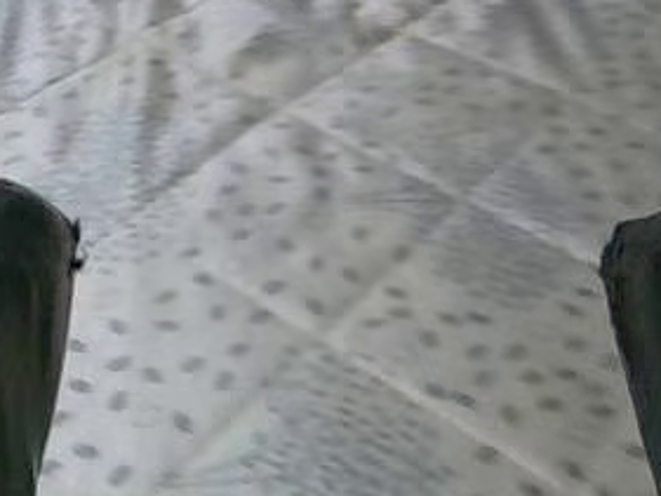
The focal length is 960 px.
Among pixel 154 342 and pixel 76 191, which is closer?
pixel 154 342

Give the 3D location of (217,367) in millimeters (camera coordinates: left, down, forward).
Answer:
(41, 42, 341)

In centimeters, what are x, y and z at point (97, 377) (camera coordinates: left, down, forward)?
(8.2, 4.5, 33.5)

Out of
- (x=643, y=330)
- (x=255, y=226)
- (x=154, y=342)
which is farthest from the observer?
(x=255, y=226)

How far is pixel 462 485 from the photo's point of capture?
1.033 ft

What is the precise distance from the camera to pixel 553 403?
339mm

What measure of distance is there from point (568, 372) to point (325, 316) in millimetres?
88

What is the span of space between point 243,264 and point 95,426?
0.089 meters

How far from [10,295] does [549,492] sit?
266mm

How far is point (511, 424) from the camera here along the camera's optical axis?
33.2 cm

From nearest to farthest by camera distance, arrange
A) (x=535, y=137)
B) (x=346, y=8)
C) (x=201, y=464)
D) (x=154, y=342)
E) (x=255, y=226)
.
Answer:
(x=201, y=464) → (x=154, y=342) → (x=255, y=226) → (x=535, y=137) → (x=346, y=8)

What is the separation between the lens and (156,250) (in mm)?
380

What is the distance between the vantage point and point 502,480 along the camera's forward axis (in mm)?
316

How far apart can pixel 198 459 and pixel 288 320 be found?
6.6 centimetres

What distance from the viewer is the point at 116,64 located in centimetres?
46.8

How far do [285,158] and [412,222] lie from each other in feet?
0.216

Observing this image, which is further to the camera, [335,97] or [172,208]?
[335,97]

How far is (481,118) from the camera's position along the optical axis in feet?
1.480

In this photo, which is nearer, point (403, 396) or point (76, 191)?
point (403, 396)

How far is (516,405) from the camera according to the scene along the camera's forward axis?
337mm

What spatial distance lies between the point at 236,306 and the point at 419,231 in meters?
0.084

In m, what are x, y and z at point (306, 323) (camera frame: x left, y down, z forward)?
(0.009, 0.028, 0.358)

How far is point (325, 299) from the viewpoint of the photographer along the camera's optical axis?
366mm
